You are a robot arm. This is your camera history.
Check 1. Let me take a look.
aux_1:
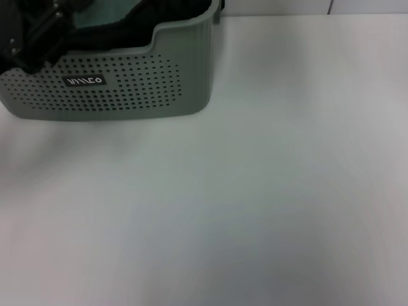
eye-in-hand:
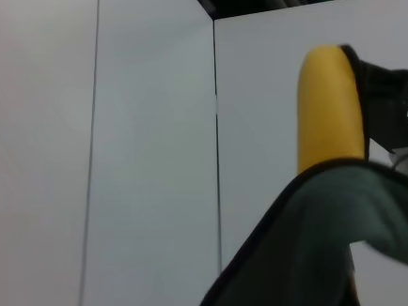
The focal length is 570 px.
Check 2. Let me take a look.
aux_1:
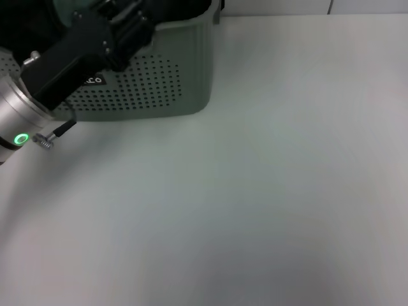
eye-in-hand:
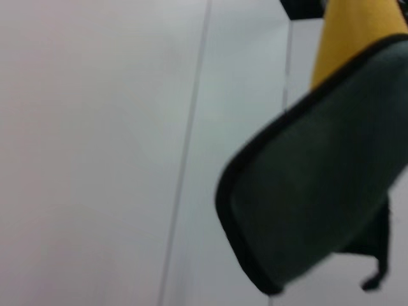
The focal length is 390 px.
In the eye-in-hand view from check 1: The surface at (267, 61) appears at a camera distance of 111.6 centimeters.
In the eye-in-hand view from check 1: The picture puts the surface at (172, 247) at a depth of 76.5 centimeters.
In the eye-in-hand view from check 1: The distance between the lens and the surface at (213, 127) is 101.5 centimeters.
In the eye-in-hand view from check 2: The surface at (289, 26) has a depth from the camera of 103.8 centimeters.
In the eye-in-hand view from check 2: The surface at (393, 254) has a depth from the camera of 77.1 centimeters.
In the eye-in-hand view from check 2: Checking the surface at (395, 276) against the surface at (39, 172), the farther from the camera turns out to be the surface at (395, 276).
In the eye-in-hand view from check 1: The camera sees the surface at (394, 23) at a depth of 109.8 centimeters.
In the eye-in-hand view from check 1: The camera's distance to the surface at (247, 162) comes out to 101.2 centimeters.
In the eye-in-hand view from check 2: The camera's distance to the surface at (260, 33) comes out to 86.0 centimeters.
